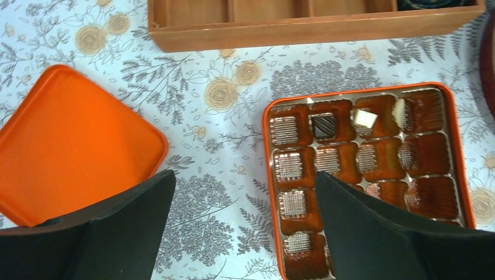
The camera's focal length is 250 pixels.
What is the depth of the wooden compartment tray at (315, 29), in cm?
27.3
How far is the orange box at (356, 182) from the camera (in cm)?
23.2
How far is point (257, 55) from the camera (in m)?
0.304
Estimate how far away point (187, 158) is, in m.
0.299
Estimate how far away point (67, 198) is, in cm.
30.0
